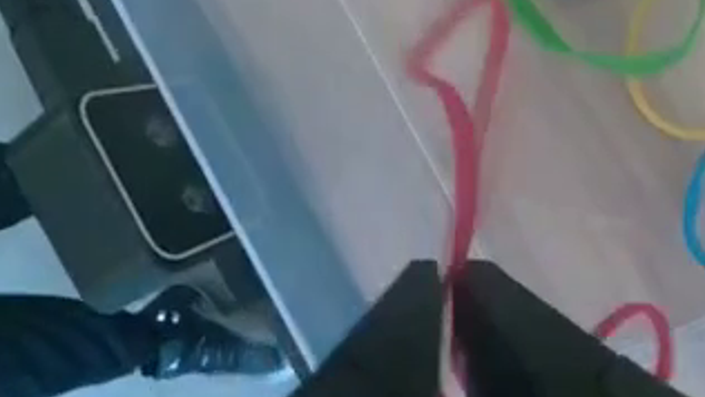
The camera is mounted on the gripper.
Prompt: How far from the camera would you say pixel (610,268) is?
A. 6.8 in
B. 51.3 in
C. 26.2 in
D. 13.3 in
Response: A. 6.8 in

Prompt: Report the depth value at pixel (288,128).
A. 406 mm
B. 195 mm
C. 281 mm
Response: B. 195 mm

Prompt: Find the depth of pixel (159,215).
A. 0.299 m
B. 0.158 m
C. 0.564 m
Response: B. 0.158 m

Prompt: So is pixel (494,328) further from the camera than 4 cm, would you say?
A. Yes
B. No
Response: A. Yes

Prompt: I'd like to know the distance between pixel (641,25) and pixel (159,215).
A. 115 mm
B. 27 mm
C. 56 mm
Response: A. 115 mm

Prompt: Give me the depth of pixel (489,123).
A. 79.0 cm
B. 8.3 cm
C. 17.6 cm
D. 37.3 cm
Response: C. 17.6 cm

